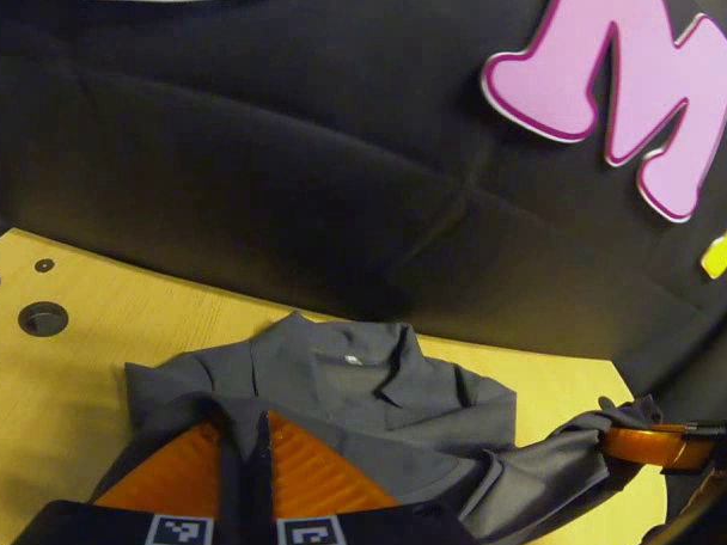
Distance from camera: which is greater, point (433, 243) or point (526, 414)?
point (526, 414)
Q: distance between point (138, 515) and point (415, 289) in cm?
37.6
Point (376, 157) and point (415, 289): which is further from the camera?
point (415, 289)
